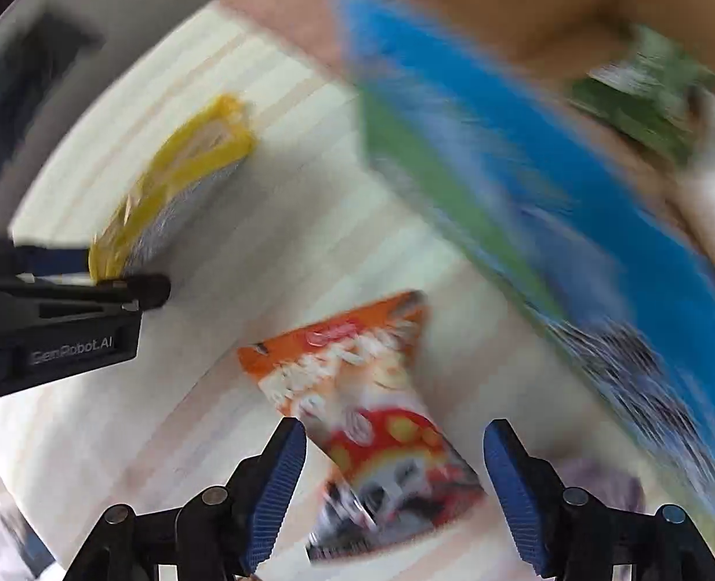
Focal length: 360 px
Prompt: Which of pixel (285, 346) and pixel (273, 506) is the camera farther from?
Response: Of pixel (285, 346) and pixel (273, 506), the one farther from the camera is pixel (285, 346).

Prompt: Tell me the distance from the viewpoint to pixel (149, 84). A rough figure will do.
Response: The range from the camera to pixel (149, 84) is 17 cm.

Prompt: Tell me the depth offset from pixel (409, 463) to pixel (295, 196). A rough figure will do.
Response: Pixel (295, 196) sits deeper in the scene than pixel (409, 463), by 3 cm.

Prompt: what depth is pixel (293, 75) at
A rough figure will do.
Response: Pixel (293, 75) sits 15 cm from the camera.

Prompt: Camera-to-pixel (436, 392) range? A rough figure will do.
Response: Pixel (436, 392) has a depth from the camera of 13 cm.

